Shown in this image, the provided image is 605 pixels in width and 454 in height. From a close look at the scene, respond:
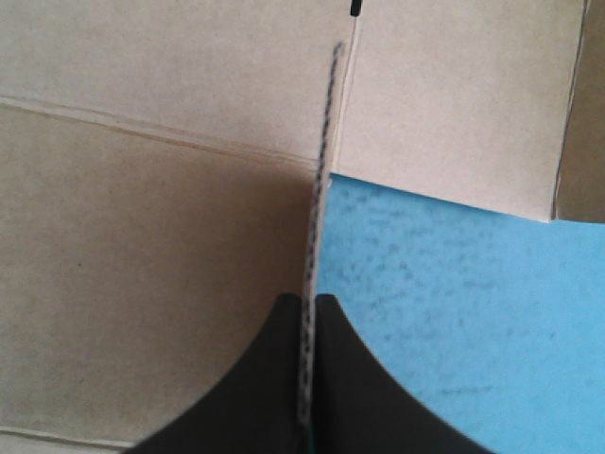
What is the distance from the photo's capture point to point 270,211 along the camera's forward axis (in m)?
0.190

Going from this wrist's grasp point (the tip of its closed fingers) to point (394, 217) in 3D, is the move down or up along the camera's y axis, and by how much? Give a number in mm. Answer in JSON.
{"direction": "up", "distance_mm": 27}

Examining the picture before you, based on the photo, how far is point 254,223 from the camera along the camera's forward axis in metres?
0.189

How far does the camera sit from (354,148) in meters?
0.196

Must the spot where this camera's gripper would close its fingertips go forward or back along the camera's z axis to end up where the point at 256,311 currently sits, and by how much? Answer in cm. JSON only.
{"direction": "forward", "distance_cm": 6.8}

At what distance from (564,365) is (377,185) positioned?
130 millimetres

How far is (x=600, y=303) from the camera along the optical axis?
234 mm

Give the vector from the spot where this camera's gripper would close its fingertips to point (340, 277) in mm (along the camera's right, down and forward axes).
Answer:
(16, -1, 77)

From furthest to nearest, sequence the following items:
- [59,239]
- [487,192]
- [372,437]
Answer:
1. [487,192]
2. [59,239]
3. [372,437]

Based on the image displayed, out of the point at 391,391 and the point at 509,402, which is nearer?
the point at 391,391

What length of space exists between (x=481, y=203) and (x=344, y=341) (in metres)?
0.140

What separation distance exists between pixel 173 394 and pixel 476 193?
153 millimetres

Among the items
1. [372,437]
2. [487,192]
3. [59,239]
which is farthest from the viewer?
[487,192]

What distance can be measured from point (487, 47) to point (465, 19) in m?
0.016

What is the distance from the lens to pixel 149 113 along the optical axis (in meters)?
0.179

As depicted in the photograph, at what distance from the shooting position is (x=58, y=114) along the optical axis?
17.3cm

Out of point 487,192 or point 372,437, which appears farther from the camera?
point 487,192

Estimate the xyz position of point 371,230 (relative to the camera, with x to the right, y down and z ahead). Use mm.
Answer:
(31, 11, 201)

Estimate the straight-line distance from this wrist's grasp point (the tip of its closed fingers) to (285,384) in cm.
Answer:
4.4

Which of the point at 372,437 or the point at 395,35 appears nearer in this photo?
the point at 372,437

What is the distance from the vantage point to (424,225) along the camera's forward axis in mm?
207

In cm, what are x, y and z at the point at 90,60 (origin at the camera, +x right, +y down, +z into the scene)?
(-7.8, -5.4, 17.4)

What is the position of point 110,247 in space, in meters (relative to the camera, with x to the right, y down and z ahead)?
(-0.072, 0.016, 0.178)

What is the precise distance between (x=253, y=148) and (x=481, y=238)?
4.37 inches

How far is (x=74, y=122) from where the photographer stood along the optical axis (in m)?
0.174

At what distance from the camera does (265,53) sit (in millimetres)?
187
